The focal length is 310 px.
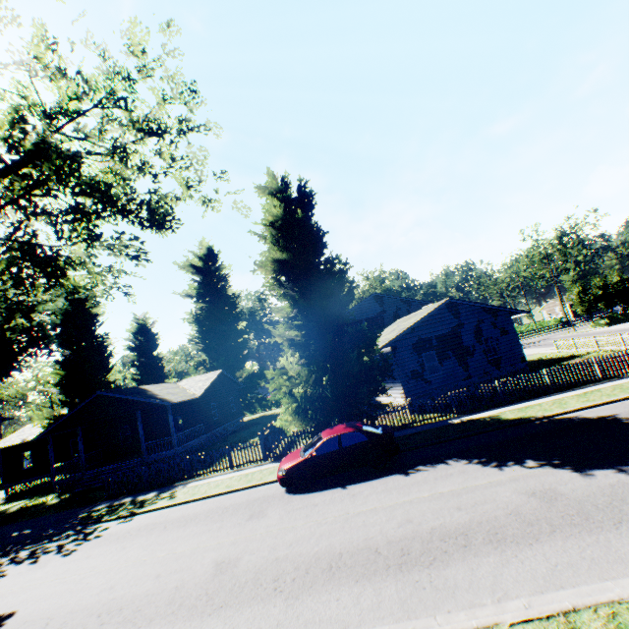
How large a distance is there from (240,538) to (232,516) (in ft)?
6.37

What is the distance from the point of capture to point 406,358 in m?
20.5

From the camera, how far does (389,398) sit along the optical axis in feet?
71.8

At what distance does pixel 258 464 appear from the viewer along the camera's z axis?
55.3ft

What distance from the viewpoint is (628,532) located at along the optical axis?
5.68 meters

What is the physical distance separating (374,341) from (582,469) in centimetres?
938

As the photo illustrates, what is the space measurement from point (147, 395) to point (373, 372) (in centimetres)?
1892

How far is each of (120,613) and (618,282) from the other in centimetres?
6337

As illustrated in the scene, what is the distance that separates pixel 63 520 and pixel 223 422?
17.0m

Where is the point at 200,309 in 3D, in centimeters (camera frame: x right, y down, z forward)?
(-1590, -75, 4369)

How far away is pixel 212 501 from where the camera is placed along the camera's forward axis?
13109 mm

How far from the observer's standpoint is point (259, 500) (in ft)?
38.8

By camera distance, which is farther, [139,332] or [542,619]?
[139,332]

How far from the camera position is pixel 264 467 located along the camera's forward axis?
15961 mm

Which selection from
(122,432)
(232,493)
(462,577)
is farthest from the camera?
(122,432)

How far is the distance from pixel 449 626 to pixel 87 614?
819 centimetres

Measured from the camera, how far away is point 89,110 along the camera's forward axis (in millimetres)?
8758

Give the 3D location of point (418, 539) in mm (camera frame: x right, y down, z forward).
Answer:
(2319, 5024, 7035)

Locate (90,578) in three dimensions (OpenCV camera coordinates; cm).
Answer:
(-648, 765, 912)

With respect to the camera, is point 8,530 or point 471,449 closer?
point 471,449

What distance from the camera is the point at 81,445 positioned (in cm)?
2425

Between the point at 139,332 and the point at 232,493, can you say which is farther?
the point at 139,332

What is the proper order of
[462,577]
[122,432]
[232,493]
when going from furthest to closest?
[122,432], [232,493], [462,577]
